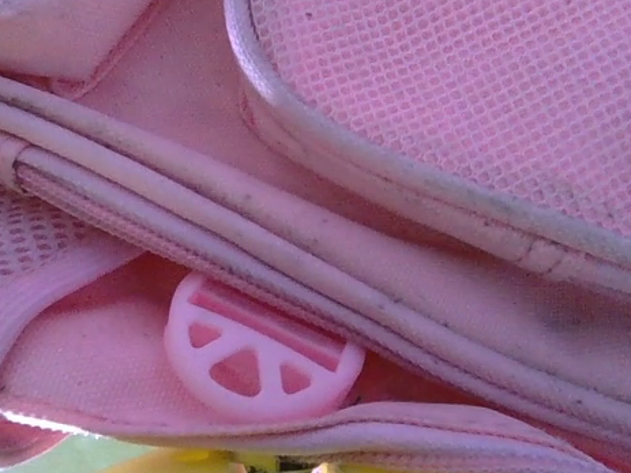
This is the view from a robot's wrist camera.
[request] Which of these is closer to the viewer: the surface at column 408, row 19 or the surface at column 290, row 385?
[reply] The surface at column 290, row 385.
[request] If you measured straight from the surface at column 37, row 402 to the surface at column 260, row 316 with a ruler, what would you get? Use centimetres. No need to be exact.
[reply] 3 centimetres.
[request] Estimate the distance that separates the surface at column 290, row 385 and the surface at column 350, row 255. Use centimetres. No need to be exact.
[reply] 2 centimetres.
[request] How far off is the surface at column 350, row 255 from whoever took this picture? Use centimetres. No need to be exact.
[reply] 8 centimetres.
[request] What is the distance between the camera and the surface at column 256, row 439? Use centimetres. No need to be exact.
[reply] 7 centimetres.
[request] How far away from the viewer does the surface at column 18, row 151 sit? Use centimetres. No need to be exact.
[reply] 9 centimetres.
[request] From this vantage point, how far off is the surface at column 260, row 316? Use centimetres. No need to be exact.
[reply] 8 centimetres.
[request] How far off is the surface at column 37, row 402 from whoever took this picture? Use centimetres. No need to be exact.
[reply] 7 centimetres.
